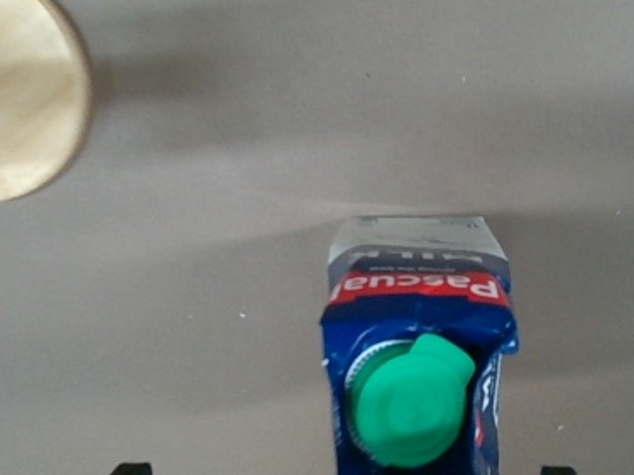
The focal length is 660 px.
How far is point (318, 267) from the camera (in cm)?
35.7
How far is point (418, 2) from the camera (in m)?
0.327
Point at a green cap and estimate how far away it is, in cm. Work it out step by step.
Position in the image: (406, 394)
Edge pixels: (364, 448), (462, 350)
Size in the image = sqrt((462 - 364)^2 + (448 - 350)^2) = 139 px
Physical size ≈ 3.5 cm
Depth = focal length * physical size / size in the image = 660 * 3.5 / 139 = 16.6 cm
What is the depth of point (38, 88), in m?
0.328
